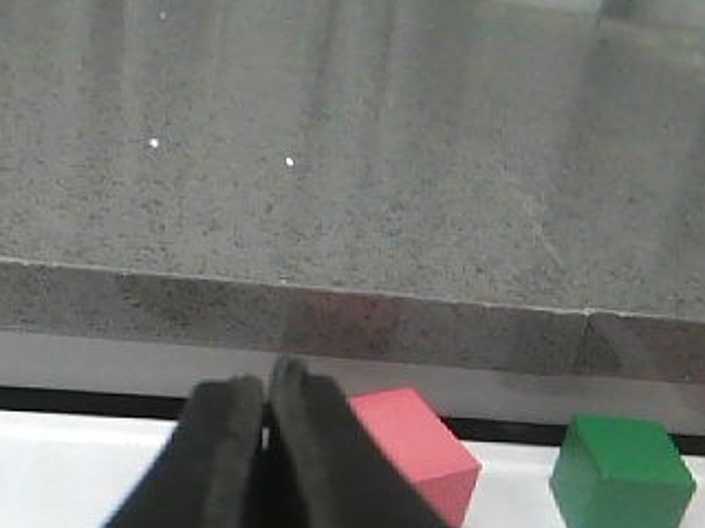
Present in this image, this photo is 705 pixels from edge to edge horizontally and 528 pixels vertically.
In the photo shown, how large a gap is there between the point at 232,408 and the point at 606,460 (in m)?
0.47

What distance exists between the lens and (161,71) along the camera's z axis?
0.78 meters

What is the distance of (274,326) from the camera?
22.09 inches

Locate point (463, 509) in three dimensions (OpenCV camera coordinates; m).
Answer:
(0.052, 0.115, 0.525)

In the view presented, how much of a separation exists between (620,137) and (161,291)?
44.7 centimetres

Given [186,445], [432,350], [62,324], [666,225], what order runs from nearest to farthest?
[186,445], [62,324], [432,350], [666,225]

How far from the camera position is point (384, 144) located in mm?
745

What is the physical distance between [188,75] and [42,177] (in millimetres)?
212

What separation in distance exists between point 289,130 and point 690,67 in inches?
20.09

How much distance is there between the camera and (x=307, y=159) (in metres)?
0.69

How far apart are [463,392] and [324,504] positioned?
518mm

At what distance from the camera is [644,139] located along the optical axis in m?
0.86

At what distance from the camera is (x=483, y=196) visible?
69.9cm

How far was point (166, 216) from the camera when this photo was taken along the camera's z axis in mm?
588

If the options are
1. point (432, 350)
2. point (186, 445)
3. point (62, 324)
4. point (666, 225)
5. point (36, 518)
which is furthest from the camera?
point (666, 225)

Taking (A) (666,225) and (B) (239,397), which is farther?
(A) (666,225)

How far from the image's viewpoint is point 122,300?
53.9cm

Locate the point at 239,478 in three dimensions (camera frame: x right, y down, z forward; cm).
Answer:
(-1.0, 1.9, 9.9)

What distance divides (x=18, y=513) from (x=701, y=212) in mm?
486

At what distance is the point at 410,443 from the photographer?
520mm

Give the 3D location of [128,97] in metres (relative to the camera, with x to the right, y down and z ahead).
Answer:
(-0.152, -0.113, 0.723)

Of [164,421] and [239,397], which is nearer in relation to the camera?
[239,397]

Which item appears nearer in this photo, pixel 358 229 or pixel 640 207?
pixel 358 229
